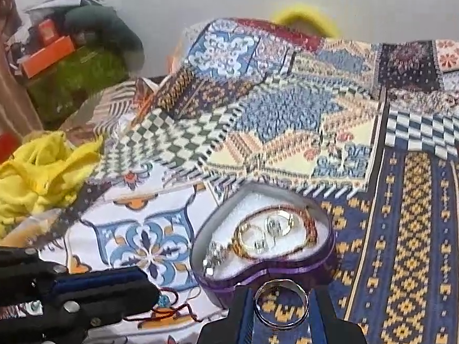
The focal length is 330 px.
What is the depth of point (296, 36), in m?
0.708
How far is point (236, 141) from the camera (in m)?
0.357
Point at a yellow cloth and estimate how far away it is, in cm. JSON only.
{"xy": [23, 180], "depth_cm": 53.2}
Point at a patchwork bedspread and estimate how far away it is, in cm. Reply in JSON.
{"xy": [417, 206], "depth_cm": 24.6}
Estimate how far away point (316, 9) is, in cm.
119.4
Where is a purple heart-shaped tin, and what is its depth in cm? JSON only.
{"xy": [323, 261], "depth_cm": 20.5}
